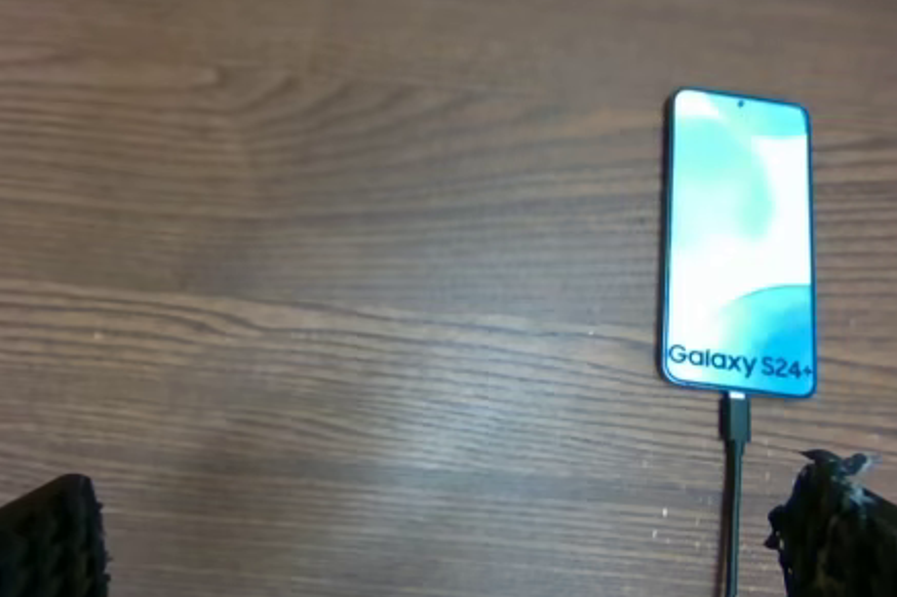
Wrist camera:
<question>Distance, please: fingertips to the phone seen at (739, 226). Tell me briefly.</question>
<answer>It's 295 millimetres.</answer>
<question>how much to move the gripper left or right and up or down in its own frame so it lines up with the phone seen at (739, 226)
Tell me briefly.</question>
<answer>Go 159 millimetres to the right and 53 millimetres down.</answer>
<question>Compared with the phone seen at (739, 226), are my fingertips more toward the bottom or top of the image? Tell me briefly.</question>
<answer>The fingertips are nearer the bottom of the image than the phone seen at (739, 226).</answer>
